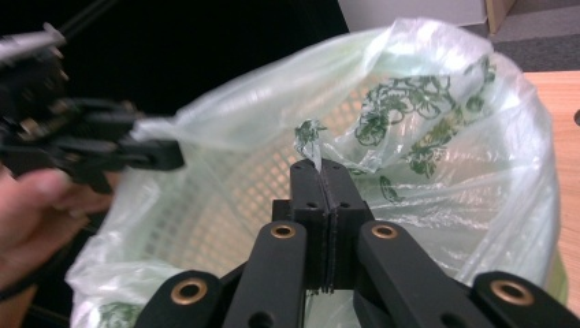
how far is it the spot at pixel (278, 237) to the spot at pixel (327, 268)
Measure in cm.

2.2 cm

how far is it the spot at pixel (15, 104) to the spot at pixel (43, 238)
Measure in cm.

12.1 cm

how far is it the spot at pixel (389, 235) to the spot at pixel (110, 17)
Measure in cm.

137.6 cm

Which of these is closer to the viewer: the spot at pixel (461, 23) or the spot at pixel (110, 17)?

the spot at pixel (110, 17)

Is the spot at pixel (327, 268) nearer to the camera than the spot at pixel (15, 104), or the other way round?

the spot at pixel (327, 268)

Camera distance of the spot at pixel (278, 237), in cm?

6.9 cm

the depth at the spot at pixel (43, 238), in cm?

24.9 cm

